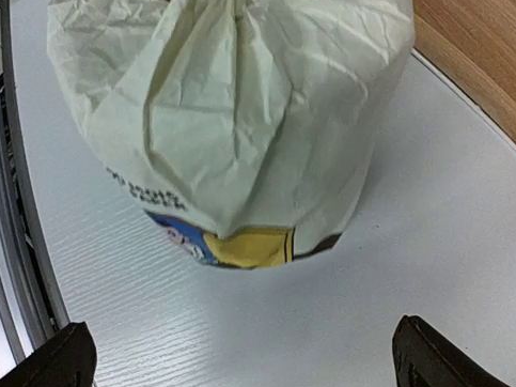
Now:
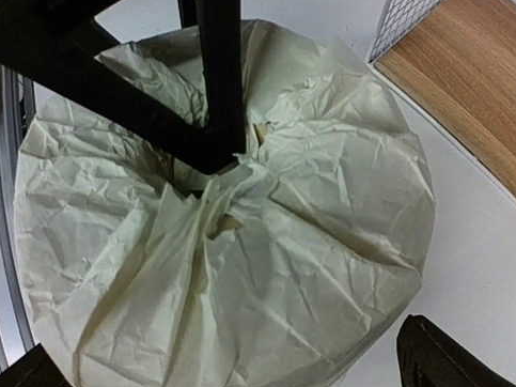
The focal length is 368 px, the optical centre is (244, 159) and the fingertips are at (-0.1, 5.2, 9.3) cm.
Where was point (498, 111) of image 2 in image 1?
[500, 60]
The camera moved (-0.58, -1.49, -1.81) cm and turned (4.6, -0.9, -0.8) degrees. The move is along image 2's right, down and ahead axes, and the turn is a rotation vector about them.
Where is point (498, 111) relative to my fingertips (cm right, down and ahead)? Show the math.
In image 1: (500, 60)
Lens distortion: too large to triangulate
Depth ≈ 23.4 cm
Right of the camera ≈ 19.4 cm
Down from the camera ≈ -3.7 cm
Offset = (right, down, depth) - fingertips = (19.4, -3.7, 23.4) - (-0.1, 5.2, 9.3) = (19.5, -8.9, 14.1) cm
Between the fingers? no
